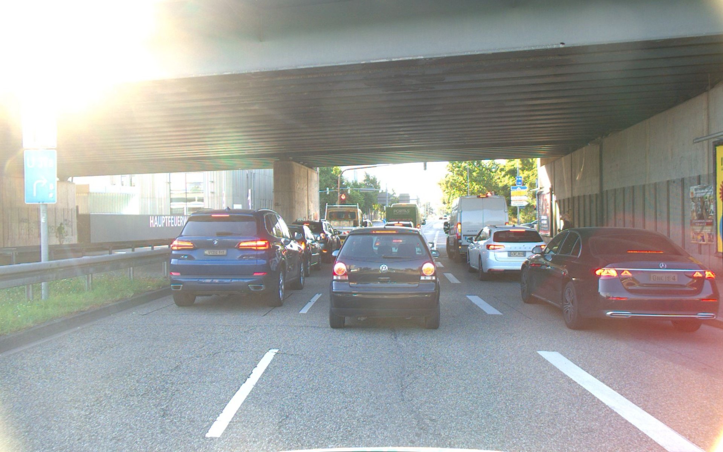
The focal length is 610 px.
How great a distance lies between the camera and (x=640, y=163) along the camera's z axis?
20947 mm

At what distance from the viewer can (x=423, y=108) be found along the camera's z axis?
20168mm

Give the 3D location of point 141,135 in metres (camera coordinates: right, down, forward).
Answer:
(-9.28, -3.40, 25.01)

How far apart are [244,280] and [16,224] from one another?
36760mm

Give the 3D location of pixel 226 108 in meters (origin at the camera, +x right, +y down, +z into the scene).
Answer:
(-4.52, -3.47, 19.47)

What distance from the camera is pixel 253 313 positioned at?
10.3m

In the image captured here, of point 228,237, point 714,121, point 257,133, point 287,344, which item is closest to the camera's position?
point 287,344

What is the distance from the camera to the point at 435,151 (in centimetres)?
3403

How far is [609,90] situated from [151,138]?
18305 mm

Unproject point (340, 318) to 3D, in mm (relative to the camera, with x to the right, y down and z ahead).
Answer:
(-383, 1306, 8681)

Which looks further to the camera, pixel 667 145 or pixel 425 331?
pixel 667 145

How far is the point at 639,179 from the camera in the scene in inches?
827

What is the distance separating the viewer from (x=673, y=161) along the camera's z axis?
59.5ft

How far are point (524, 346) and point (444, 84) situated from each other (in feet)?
34.2

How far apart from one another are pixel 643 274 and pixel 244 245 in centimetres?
623

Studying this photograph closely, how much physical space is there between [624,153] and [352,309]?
1750 centimetres

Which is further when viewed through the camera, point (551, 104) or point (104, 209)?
point (104, 209)

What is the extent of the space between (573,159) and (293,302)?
73.8 feet

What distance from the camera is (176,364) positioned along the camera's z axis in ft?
21.6

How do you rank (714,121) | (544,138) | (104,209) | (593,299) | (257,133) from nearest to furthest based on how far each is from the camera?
(593,299), (714,121), (257,133), (544,138), (104,209)

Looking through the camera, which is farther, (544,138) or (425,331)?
(544,138)

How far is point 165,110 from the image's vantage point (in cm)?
1994

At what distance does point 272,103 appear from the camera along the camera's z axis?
748 inches
